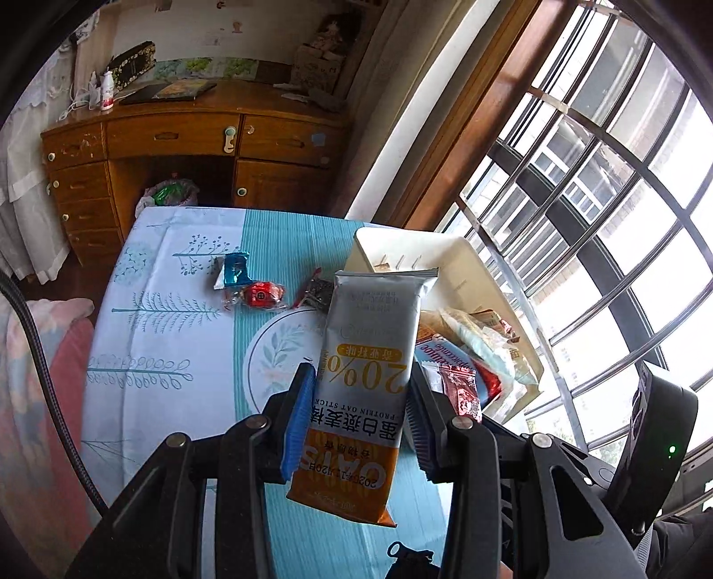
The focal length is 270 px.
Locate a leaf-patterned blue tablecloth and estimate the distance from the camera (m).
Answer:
(168, 320), 0.290 m

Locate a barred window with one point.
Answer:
(602, 222)

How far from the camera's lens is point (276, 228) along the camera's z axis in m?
0.446

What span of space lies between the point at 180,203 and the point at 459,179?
3.575 ft

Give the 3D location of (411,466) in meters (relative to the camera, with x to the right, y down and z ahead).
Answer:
(0.071, 0.203, 0.293)

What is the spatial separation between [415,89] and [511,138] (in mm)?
286

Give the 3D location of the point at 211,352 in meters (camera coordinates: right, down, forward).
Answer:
(-0.171, 0.060, 0.291)

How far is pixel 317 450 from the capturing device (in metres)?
0.103

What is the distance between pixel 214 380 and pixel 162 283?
161mm

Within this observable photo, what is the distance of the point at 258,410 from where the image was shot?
275mm

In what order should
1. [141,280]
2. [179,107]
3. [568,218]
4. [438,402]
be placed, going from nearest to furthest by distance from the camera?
[438,402]
[141,280]
[568,218]
[179,107]

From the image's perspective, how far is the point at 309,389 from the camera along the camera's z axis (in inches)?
4.30

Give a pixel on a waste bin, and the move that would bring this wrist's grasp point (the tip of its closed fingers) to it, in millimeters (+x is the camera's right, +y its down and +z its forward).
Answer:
(172, 193), offset (-815, -521, 831)

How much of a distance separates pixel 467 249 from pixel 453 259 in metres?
0.038

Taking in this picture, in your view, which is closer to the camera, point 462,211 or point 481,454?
point 481,454

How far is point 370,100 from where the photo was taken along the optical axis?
639mm

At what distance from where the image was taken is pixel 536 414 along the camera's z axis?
455 millimetres

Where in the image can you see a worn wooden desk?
[191, 137]

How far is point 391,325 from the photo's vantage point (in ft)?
0.391

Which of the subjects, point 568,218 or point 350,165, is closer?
point 568,218

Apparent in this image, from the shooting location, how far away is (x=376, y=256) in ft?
1.441
